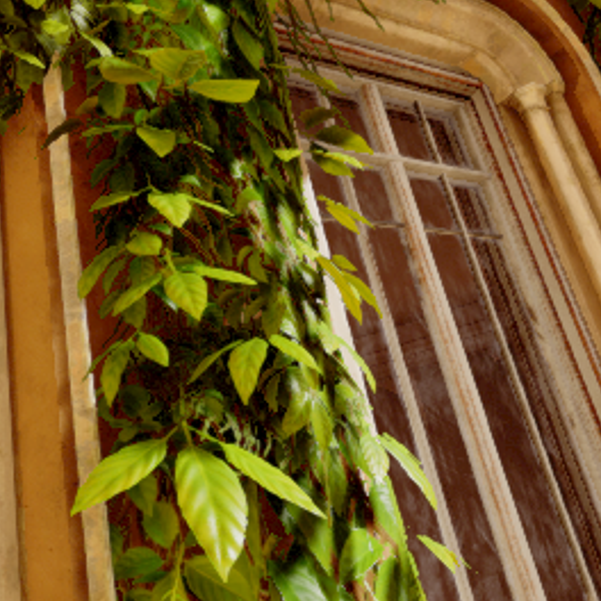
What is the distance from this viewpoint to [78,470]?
45.1 inches

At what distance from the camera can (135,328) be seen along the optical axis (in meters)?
1.31

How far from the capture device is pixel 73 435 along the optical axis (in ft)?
3.82

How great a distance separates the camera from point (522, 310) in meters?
2.73

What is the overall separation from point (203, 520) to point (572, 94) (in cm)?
253

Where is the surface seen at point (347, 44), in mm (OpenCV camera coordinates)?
(155, -911, 2532)

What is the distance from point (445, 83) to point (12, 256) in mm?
2078

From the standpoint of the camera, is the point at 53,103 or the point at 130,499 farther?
the point at 53,103

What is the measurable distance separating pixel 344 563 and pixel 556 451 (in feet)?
5.51

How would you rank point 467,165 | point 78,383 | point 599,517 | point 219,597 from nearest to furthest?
point 219,597, point 78,383, point 599,517, point 467,165

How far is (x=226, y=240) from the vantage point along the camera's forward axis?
1354 mm

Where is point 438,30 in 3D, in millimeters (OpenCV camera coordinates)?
(510, -1032, 2746)

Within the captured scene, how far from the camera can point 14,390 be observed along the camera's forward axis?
1199mm

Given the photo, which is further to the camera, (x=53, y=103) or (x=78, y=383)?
(x=53, y=103)

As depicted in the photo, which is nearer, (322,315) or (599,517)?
(322,315)

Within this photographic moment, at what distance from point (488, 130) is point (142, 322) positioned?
209 centimetres

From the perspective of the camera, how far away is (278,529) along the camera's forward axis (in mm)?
1316

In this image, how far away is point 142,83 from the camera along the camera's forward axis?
4.71 ft

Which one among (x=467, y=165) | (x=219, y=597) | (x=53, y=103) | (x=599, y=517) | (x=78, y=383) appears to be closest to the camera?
(x=219, y=597)

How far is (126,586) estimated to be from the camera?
110 cm

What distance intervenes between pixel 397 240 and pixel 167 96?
471cm

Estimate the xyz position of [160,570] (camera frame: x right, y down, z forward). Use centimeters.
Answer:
(-21, 40, 110)

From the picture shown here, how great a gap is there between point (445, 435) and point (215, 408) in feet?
23.0
